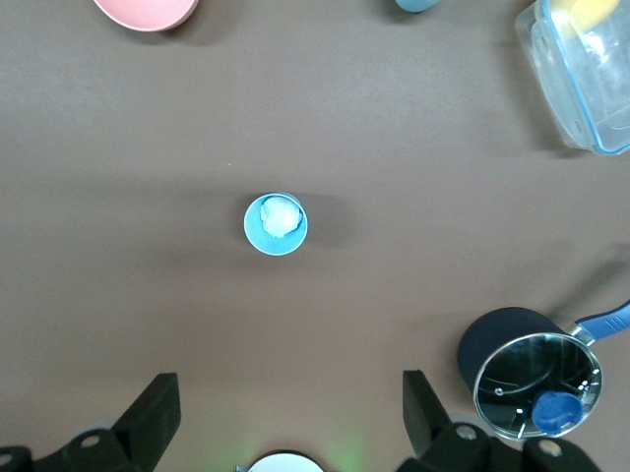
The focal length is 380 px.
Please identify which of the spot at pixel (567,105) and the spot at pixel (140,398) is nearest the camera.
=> The spot at pixel (140,398)
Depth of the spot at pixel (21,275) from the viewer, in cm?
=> 57.2 cm
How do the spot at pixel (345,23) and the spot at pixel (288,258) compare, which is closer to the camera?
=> The spot at pixel (345,23)
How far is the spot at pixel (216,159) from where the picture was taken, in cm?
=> 52.1 cm
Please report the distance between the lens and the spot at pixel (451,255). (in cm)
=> 55.2 cm
